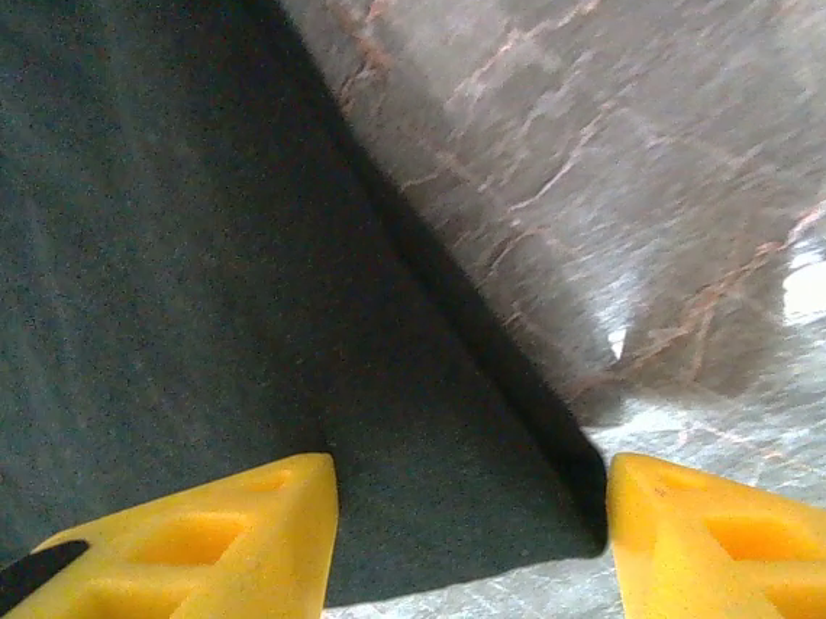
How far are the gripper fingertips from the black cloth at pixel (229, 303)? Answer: ~57 mm
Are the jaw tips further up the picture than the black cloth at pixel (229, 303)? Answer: no
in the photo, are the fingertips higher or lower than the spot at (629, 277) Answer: lower
